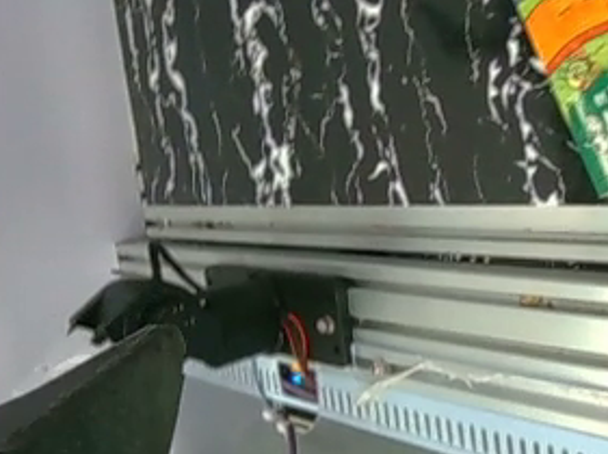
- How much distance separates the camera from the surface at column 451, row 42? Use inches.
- 19.7 inches
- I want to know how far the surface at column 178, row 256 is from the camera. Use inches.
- 33.7 inches
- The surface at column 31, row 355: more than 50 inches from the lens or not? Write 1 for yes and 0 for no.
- 0
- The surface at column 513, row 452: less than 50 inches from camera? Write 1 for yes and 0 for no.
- 1
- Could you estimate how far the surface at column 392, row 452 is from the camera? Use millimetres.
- 621 millimetres
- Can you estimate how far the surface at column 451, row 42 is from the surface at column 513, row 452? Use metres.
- 0.257 metres
